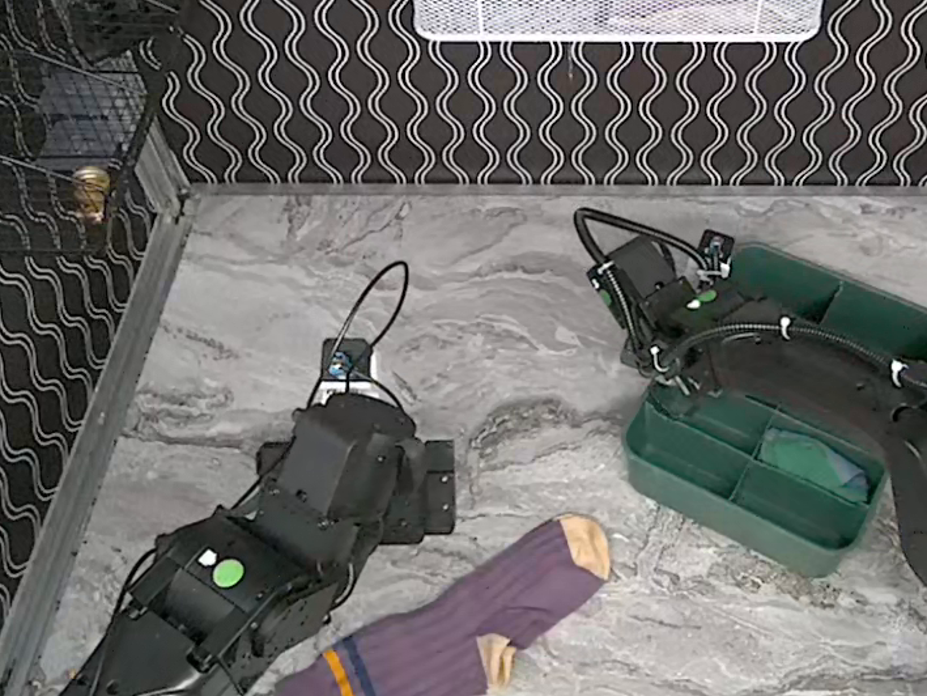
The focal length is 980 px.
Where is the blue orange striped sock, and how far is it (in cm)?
(775, 444), 93.5 cm
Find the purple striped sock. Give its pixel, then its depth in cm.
(368, 687), 84.8 cm
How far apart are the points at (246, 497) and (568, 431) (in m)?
0.476
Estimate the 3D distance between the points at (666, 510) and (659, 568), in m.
0.057
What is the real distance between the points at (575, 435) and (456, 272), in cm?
25.9
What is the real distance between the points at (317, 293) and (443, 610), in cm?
41.4
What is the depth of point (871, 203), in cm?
122.4
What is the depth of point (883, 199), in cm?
123.0
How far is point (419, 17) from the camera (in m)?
0.927
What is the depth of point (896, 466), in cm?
56.6
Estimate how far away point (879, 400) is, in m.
0.605
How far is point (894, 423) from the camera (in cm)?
58.6
